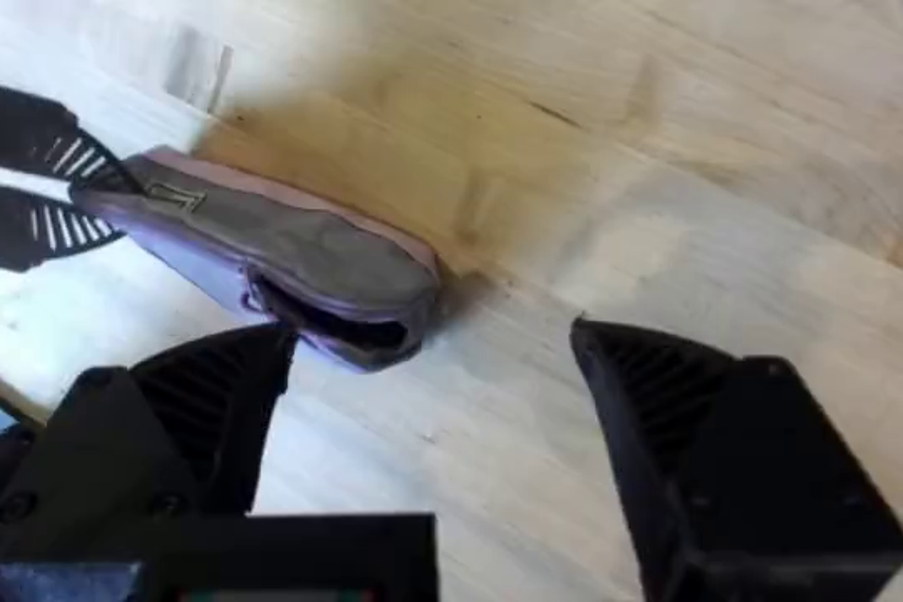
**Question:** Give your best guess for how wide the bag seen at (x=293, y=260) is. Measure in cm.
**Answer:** 8.5cm

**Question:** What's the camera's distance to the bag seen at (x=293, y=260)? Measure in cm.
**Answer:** That's 31.9cm.

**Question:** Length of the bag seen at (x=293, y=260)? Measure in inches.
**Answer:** I make the bag seen at (x=293, y=260) about 7.1in.

